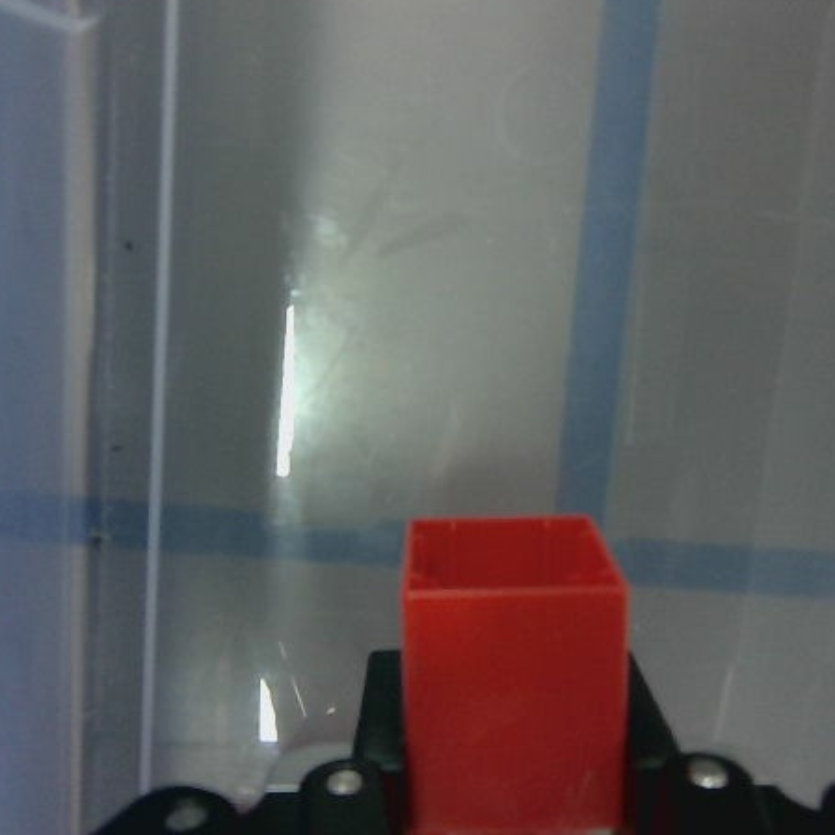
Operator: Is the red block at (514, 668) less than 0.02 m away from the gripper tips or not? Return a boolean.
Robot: false
